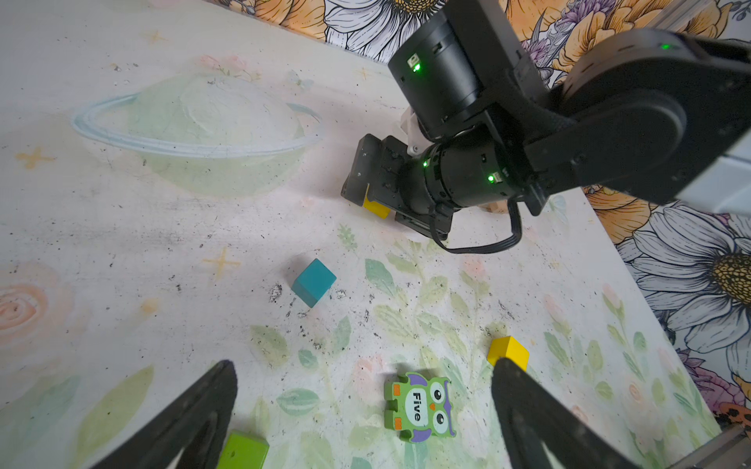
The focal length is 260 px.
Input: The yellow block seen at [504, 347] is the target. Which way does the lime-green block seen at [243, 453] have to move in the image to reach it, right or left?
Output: right
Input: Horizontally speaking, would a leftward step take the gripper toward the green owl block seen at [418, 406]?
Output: no
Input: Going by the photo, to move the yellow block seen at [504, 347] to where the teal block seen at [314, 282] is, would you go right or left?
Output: left
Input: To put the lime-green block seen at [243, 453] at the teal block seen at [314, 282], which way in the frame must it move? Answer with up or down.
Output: up
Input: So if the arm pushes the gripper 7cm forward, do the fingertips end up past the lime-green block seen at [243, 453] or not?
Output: yes
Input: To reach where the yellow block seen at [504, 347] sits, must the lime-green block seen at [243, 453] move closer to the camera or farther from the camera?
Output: farther
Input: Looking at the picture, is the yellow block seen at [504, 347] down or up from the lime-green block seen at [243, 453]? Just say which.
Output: up
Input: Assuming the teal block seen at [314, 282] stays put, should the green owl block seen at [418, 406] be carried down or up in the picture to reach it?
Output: up
